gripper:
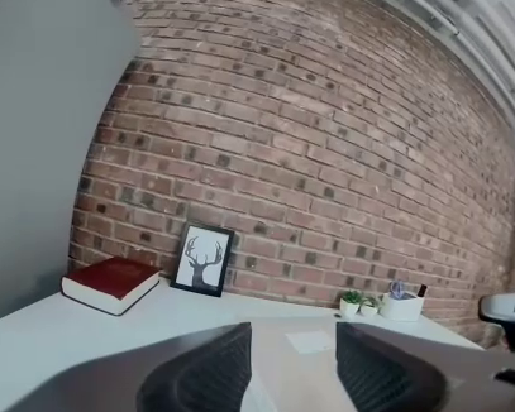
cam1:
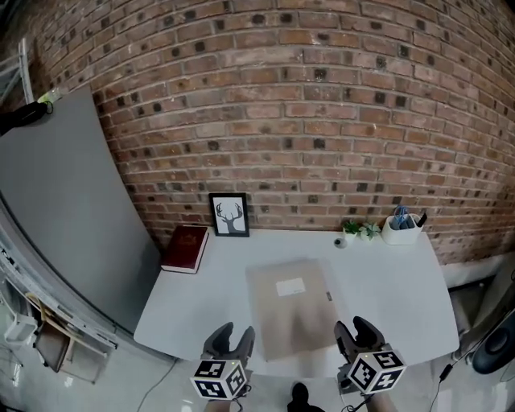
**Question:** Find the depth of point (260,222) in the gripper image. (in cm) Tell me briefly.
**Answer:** Depth: 61.6 cm.

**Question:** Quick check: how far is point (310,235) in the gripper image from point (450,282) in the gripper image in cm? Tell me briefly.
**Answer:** Approximately 86.5 cm.

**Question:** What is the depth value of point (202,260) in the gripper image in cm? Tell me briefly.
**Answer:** Close to 56.5 cm.

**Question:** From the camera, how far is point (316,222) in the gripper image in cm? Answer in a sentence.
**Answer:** It's 62.4 cm away.

